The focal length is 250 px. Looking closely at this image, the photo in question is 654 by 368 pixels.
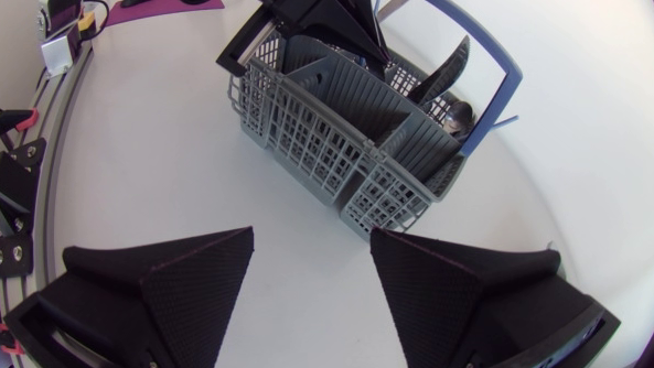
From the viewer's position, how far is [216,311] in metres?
0.067

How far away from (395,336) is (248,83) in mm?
298

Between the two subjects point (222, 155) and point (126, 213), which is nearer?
point (126, 213)

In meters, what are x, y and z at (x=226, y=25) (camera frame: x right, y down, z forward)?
(-0.220, -0.349, 0.443)

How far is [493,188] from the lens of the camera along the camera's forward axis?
0.410 metres

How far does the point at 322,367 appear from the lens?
17.8 centimetres

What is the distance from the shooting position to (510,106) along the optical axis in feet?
1.695

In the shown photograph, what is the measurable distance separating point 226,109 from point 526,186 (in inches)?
26.05

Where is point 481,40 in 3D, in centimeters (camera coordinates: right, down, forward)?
(12.8, -11.3, 15.0)

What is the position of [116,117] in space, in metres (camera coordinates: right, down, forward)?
(-0.280, -0.084, 0.238)

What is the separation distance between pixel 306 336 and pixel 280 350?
2.6cm

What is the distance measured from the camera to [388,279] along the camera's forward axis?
0.095 m

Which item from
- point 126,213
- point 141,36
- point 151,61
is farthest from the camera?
point 141,36

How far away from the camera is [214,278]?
0.225 feet

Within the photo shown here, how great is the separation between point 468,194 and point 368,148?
10.78 inches

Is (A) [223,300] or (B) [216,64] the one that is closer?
(A) [223,300]

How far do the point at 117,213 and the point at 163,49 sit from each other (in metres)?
0.333

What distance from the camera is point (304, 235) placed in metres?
0.247

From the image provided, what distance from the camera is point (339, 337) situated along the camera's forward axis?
0.199 meters

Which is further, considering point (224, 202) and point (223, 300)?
point (224, 202)

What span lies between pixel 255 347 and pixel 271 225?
120 mm

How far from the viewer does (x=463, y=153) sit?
223 millimetres

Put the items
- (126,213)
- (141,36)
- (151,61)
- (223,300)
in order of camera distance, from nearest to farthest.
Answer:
(223,300) → (126,213) → (151,61) → (141,36)
